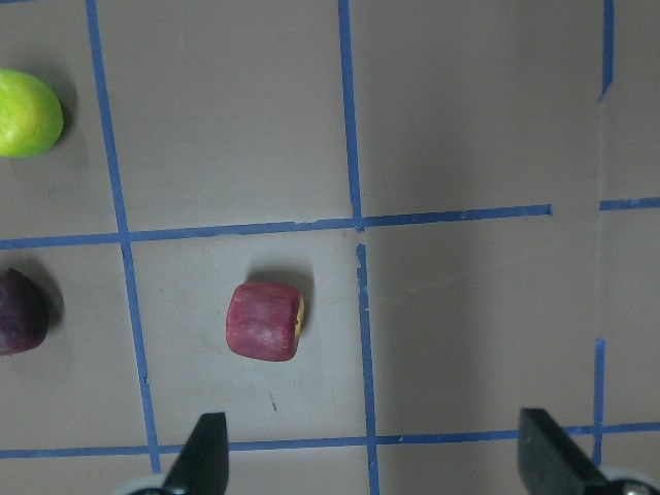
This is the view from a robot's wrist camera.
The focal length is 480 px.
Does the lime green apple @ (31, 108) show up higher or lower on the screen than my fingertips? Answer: higher
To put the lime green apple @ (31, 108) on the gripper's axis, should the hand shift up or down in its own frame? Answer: up
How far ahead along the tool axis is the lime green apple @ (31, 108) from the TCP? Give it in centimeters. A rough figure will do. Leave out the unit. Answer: 27
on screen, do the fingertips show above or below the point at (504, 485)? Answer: above
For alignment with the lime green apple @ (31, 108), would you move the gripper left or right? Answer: left
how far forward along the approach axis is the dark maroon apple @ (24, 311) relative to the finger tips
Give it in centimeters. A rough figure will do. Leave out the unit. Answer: 30
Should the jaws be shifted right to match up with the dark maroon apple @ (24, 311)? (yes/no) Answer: no
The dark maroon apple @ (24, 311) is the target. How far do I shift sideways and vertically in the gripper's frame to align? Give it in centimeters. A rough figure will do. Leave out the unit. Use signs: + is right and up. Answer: [-31, -4]
